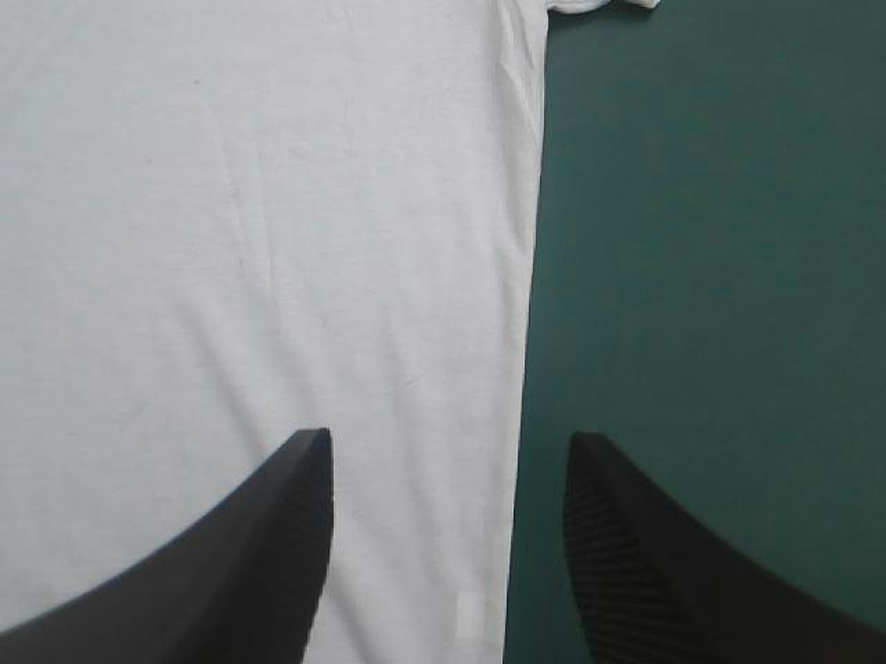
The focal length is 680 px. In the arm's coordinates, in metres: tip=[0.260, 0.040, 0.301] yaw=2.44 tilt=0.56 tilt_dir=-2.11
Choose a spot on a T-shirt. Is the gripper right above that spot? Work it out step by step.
T-shirt: at (269, 199)
Going straight down, the gripper lands at: (487, 449)
Gap right in the picture ~ -0.118 m
Gap up in the picture ~ 0.129 m
Picture right, in the arm's axes = (cos(yaw), sin(yaw)) = (cos(2.44), sin(2.44)) = (-0.764, 0.645)
Picture up, in the arm's axes = (-sin(yaw), cos(yaw)) = (-0.645, -0.764)
Move = gap right * picture right + gap up * picture up = -0.118 * (-0.764, 0.645) + 0.129 * (-0.645, -0.764) = (0.007, -0.175) m
New position = tip + move = (0.260, 0.040) + (0.007, -0.175) = (0.267, -0.135) m
Length of the move = sqrt(0.007**2 + (-0.175)**2) = 0.175 m
Lined up (within 0.02 m)? 0.175 >= 0.02, so no
